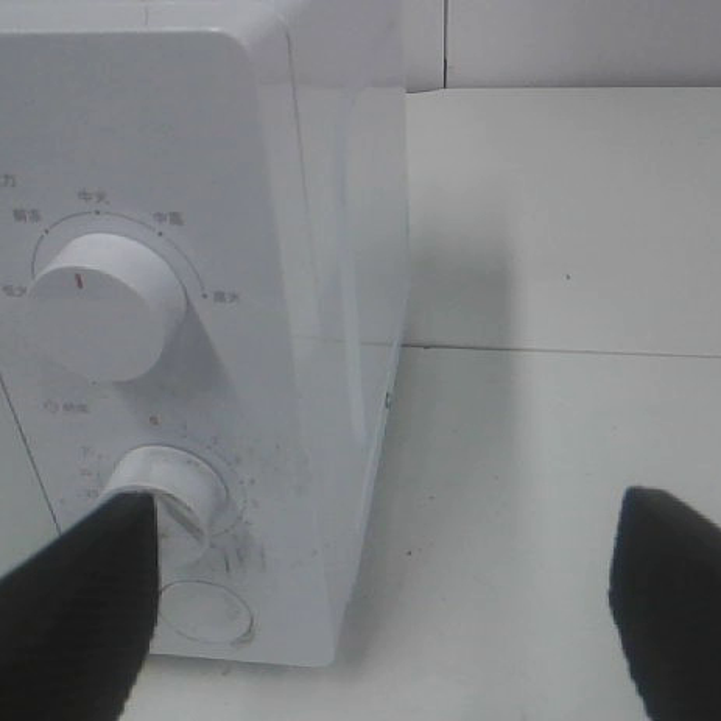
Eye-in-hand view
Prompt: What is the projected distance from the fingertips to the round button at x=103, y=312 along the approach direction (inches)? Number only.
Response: 3.5

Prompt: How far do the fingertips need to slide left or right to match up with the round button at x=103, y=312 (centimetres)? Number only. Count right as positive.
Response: -7.0

